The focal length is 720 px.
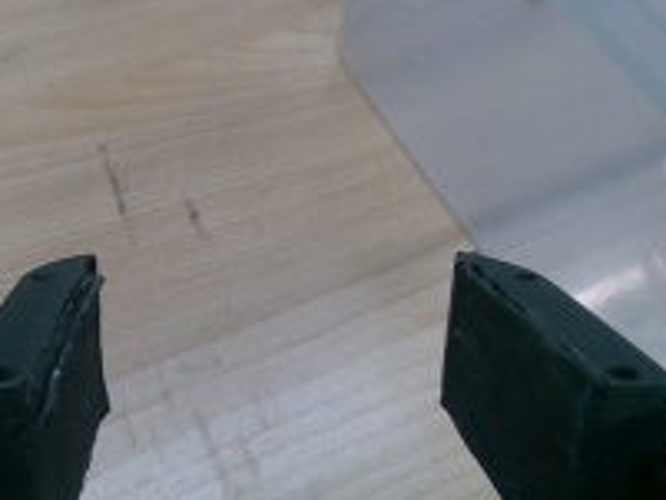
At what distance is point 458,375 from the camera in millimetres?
104

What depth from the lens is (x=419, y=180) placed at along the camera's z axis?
248 mm

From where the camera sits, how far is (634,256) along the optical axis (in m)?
0.242

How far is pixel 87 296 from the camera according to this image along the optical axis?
0.300 ft

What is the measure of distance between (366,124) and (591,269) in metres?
0.086

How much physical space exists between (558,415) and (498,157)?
6.16 inches

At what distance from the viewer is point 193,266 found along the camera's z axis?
0.221 metres

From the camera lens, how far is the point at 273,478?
0.193m

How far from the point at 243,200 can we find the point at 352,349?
61 millimetres

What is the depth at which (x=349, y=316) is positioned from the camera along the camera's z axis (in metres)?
0.220

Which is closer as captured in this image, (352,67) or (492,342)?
(492,342)

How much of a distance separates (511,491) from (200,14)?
23.1 cm

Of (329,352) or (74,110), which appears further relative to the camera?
(74,110)

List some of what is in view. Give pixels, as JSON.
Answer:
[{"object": "clear plastic box", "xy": [571, 84]}]

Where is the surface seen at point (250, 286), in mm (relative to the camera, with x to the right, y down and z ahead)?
(-26, 11, 221)

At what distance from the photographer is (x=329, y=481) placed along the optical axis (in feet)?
0.641

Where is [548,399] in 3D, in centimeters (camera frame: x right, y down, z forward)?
(2.3, 1.6, 8.3)

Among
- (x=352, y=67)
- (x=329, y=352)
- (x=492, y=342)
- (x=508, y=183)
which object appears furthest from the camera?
(x=352, y=67)
